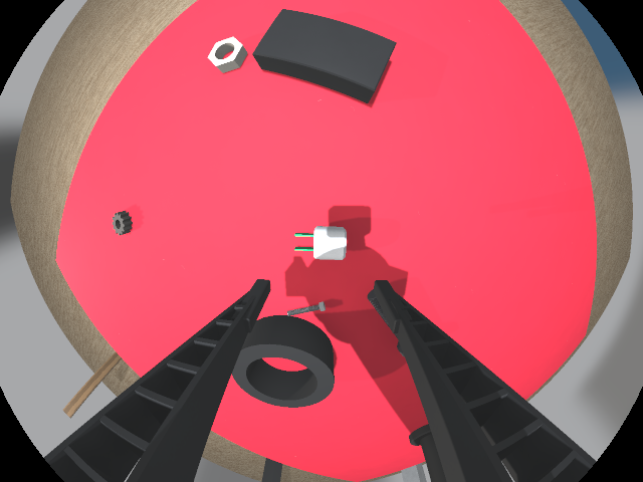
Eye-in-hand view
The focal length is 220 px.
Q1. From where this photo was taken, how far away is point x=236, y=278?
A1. 21.4 cm

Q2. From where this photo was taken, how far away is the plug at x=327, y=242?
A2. 17.6 cm

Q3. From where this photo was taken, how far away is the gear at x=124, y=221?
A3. 18.6 cm

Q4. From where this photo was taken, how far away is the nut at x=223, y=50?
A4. 14.4 cm

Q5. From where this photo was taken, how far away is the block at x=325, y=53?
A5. 12.8 cm

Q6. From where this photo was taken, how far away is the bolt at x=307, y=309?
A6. 21.4 cm

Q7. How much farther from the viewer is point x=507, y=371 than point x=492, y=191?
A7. 8.3 cm

